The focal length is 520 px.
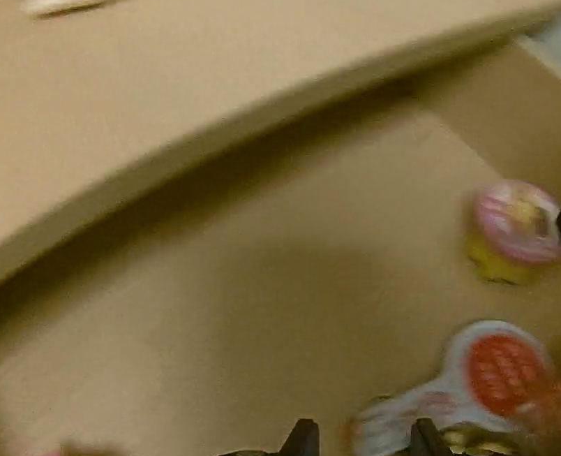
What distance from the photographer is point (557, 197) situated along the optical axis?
1.012 ft

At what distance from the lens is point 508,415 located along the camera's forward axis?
0.748ft

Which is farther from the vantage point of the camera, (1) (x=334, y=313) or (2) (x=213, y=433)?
(1) (x=334, y=313)

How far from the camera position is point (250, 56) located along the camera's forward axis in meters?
0.197

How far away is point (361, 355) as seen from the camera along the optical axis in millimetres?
261

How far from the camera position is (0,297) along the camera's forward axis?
26.5 cm

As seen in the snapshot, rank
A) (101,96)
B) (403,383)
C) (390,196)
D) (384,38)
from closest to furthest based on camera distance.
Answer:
(101,96), (384,38), (403,383), (390,196)

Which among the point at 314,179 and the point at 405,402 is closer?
the point at 405,402

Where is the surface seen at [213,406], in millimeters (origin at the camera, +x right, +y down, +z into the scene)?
(-34, 85, 241)

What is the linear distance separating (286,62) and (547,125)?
186 millimetres

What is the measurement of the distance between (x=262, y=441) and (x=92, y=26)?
0.672 feet

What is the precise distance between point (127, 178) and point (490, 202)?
0.196m

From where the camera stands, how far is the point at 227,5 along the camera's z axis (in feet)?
0.716

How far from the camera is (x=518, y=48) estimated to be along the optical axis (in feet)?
0.926

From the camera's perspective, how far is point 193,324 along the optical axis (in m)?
0.265

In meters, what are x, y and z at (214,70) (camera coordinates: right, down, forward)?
(-0.026, -0.059, 0.191)

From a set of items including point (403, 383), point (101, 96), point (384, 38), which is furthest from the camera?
point (403, 383)

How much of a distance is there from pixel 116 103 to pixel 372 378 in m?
0.177

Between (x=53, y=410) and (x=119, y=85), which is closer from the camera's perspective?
(x=119, y=85)

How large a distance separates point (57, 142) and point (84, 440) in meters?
0.143

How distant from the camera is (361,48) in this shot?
0.676 ft

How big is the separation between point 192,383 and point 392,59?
0.578 ft

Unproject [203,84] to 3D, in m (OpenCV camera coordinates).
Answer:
(-0.029, -0.052, 0.186)
